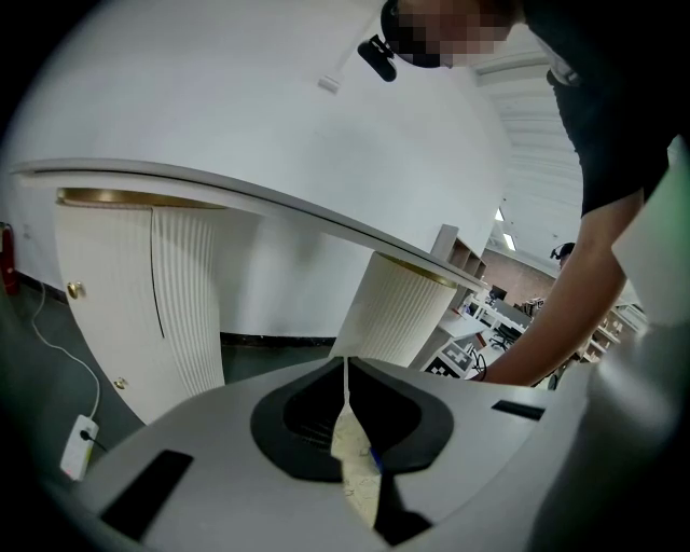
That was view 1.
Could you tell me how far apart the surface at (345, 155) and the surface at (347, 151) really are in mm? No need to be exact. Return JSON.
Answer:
{"answer_mm": 23}
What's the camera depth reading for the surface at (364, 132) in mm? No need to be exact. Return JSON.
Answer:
{"answer_mm": 577}
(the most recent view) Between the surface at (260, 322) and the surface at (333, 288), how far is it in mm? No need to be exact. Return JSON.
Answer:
{"answer_mm": 431}
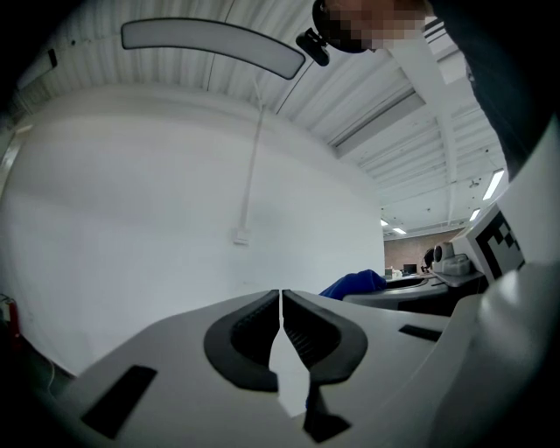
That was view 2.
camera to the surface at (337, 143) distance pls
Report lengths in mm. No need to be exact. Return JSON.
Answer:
{"answer_mm": 1370}
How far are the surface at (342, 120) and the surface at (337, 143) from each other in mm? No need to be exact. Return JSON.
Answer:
{"answer_mm": 309}
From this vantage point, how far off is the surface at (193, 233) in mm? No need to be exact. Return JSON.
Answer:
{"answer_mm": 615}
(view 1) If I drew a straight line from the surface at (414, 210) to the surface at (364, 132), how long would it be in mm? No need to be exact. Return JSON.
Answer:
{"answer_mm": 497}
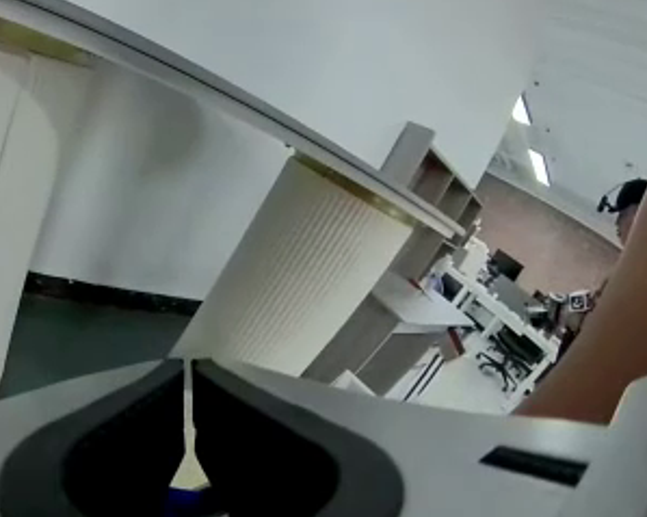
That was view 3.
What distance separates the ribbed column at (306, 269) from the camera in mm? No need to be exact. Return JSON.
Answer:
{"answer_mm": 630}
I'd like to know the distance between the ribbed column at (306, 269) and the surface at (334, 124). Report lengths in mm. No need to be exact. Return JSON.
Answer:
{"answer_mm": 633}
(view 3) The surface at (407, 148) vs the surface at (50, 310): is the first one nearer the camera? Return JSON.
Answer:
{"answer": false}
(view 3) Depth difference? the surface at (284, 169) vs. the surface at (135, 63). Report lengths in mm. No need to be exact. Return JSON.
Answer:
{"answer_mm": 451}
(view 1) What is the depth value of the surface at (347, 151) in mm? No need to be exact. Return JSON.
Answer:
{"answer_mm": 595}
